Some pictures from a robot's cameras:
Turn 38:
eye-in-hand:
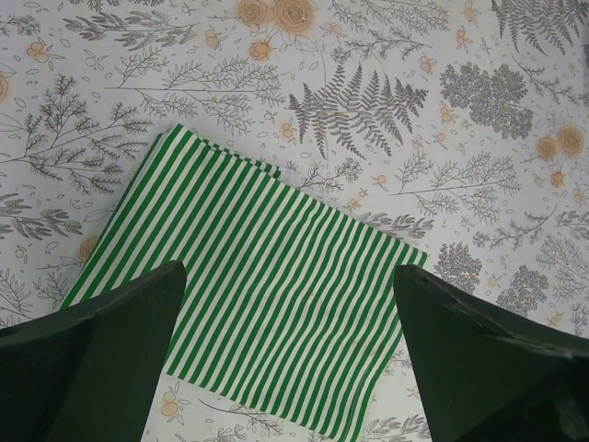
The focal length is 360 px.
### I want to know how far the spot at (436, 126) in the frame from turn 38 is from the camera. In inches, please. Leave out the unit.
15.2

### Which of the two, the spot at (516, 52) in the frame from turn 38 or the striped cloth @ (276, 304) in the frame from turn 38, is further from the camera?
spot at (516, 52) in the frame from turn 38

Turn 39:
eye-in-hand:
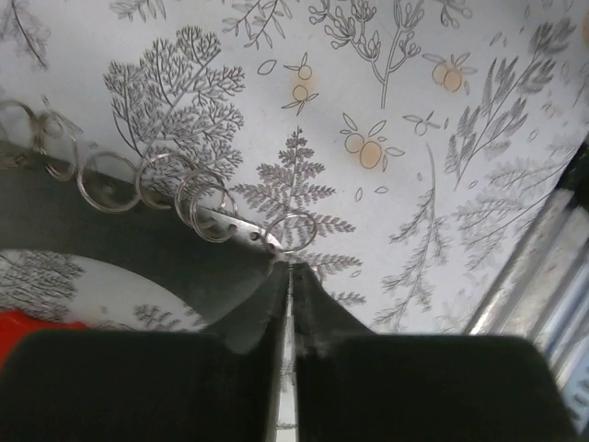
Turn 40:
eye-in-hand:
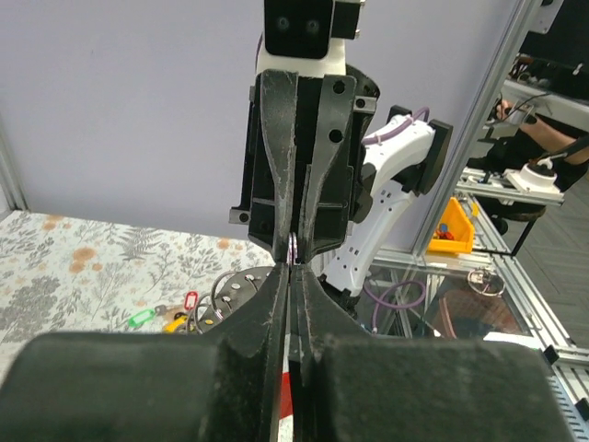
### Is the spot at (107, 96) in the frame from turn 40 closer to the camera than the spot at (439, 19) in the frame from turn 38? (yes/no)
no

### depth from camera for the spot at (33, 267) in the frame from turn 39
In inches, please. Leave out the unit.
5.3

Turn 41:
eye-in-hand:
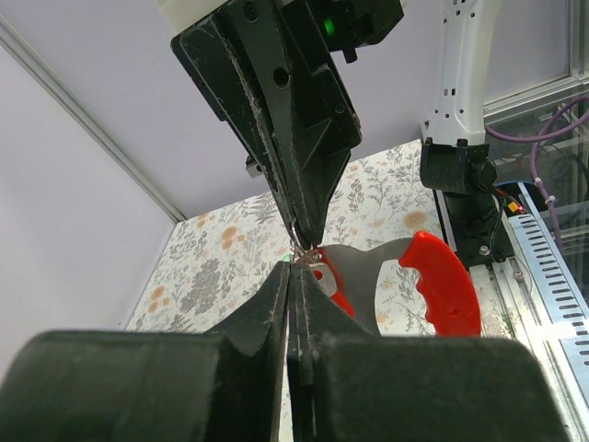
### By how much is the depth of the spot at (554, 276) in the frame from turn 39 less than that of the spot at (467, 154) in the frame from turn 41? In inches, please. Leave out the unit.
9.2

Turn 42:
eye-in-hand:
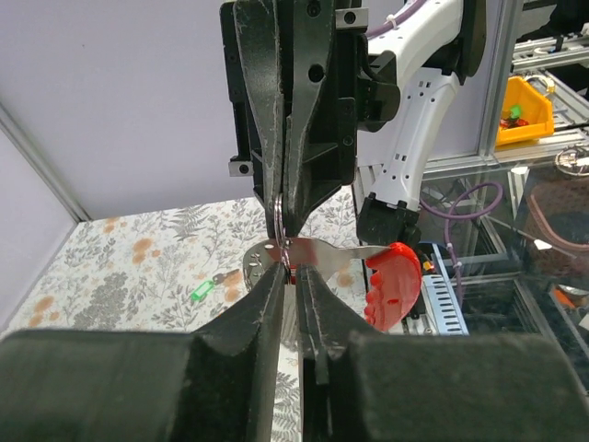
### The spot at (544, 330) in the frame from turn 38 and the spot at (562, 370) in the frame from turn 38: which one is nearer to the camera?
spot at (562, 370) in the frame from turn 38

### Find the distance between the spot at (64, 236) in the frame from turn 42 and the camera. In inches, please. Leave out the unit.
35.3

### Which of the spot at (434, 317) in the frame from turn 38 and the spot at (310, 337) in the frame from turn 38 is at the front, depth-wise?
spot at (434, 317) in the frame from turn 38

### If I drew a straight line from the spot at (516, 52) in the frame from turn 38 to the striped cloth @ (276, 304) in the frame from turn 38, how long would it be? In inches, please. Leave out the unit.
16.1

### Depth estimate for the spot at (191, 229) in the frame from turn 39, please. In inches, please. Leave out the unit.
5.9

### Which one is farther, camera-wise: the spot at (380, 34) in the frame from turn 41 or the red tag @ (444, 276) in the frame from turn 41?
spot at (380, 34) in the frame from turn 41

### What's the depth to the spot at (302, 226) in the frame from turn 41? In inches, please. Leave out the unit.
6.4

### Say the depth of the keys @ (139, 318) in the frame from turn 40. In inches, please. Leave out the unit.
26.1

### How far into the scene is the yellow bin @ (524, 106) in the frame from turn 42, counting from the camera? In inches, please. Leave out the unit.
33.0

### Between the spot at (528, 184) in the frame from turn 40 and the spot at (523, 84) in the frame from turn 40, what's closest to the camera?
spot at (523, 84) in the frame from turn 40

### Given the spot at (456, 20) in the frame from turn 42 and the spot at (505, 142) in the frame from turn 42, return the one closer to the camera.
spot at (456, 20) in the frame from turn 42

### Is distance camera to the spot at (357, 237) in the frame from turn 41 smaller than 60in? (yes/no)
yes

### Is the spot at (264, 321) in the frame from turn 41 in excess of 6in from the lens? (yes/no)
no

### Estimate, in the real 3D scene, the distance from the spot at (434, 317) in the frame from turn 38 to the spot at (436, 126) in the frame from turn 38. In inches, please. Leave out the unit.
12.8

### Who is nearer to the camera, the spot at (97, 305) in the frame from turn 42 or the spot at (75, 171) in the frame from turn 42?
spot at (97, 305) in the frame from turn 42

